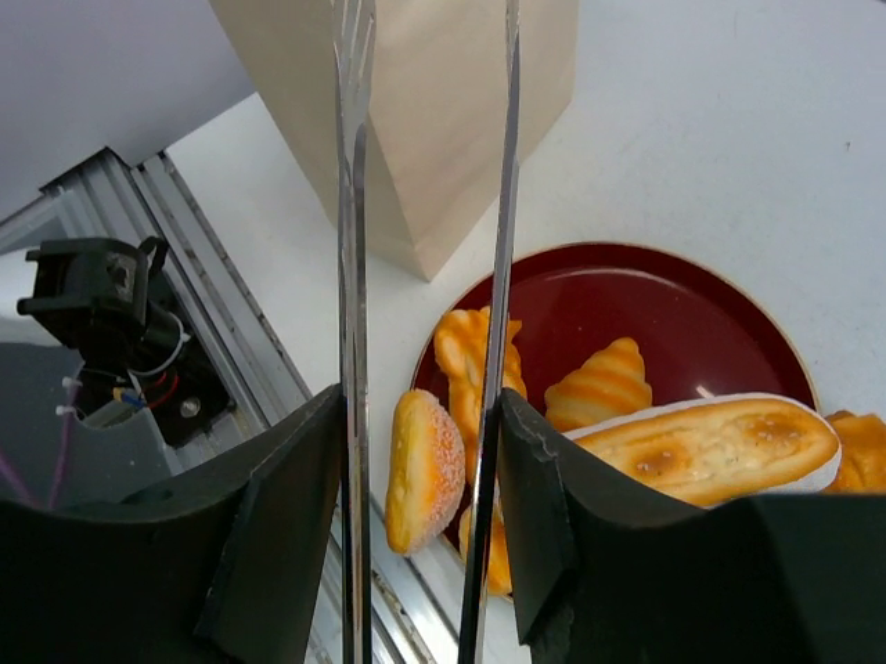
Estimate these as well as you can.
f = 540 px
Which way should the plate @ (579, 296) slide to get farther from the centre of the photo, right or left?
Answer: right
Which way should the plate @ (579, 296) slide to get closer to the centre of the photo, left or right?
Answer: left
